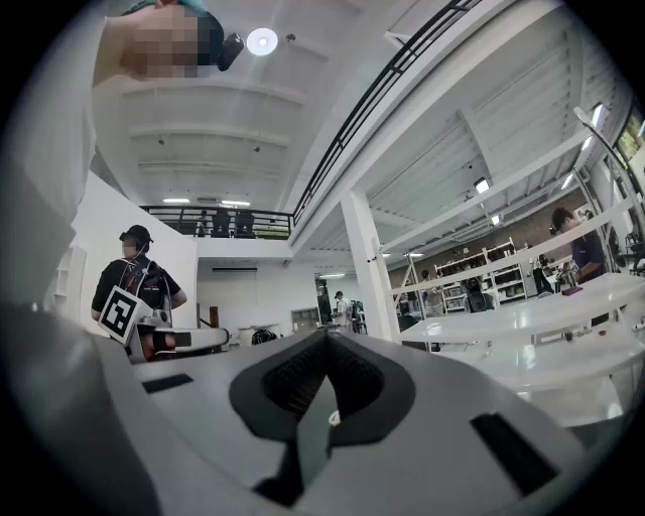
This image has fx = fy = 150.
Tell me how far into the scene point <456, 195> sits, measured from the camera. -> 90 in
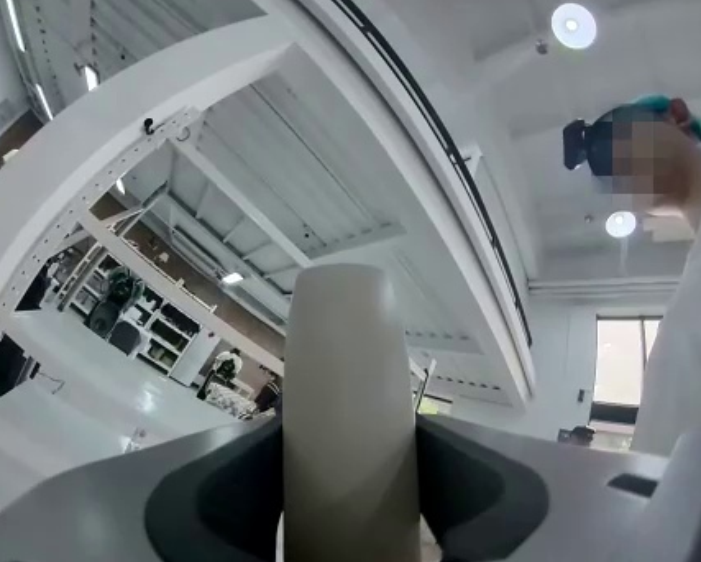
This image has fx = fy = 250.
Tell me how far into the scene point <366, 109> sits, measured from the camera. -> 49 in
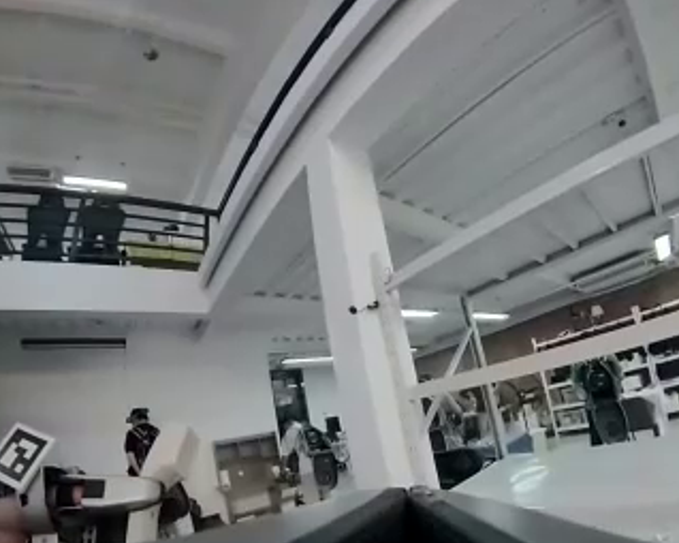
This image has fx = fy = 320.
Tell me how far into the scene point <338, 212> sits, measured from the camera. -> 54 in
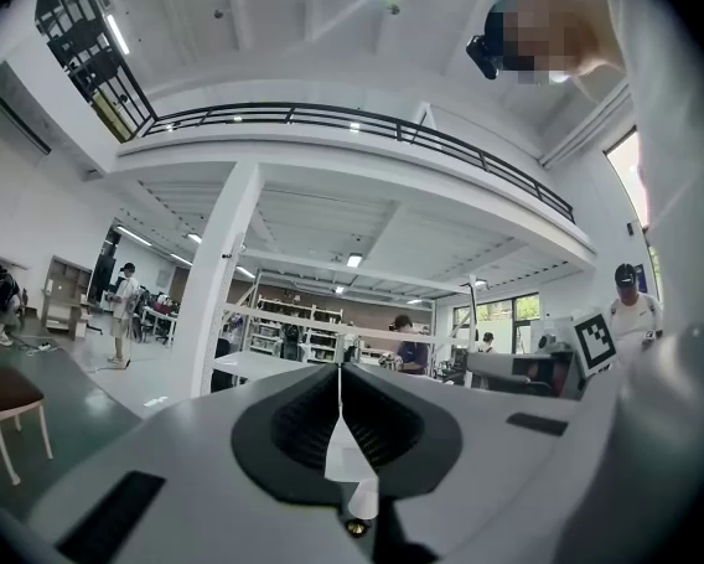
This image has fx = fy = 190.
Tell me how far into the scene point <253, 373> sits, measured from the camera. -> 43 in
